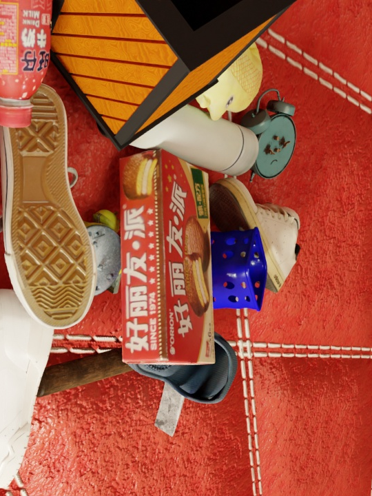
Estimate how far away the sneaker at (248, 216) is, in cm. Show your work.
Edges: (211, 184), (288, 276)
Actual size across the line of sight ≈ 17.0 cm
Apparent size = √((288 − 211)² + (276 − 184)²) = 120 px
Focal length ≈ 630 px
Distance from the camera = focal length × actual size ÷ apparent size = 630 × 17.0 ÷ 120 = 89.2 cm
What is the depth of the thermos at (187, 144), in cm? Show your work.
Edges: (149, 129), (255, 162)
Actual size across the line of sight ≈ 13.1 cm
Apparent size = √((255 − 149)² + (162 − 129)²) = 111 px
Distance from the camera = focal length × actual size ÷ apparent size = 630 × 13.1 ÷ 111 = 74.4 cm
